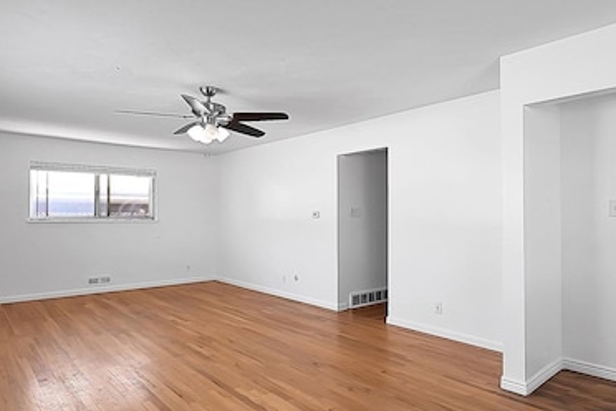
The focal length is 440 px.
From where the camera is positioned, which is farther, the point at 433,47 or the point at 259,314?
the point at 259,314

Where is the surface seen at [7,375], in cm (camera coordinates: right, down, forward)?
(-237, 137, 383)

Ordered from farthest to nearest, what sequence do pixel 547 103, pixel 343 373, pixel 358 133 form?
pixel 358 133
pixel 343 373
pixel 547 103

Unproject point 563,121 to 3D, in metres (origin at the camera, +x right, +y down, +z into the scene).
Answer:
(2.15, -0.70, 3.40)

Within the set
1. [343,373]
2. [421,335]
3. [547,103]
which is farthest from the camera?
[421,335]

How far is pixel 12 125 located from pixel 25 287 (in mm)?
2391

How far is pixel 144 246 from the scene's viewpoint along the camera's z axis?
7980mm

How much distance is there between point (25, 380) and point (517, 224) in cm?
395

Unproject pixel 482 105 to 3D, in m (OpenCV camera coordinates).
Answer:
(1.73, -0.98, 4.09)

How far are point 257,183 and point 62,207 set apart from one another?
302cm

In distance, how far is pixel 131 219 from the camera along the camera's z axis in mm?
7907

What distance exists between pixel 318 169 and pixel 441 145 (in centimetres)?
216

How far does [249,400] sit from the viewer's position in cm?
310

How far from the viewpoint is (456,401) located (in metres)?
2.90

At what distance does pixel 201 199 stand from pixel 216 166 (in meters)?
0.70

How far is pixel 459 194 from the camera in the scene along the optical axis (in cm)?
434

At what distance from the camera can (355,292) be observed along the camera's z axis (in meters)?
6.07

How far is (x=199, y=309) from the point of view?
20.1ft

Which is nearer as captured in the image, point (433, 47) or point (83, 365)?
point (433, 47)

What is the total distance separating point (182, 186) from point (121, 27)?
5678mm

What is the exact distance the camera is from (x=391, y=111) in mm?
5019

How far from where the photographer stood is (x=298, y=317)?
5515mm
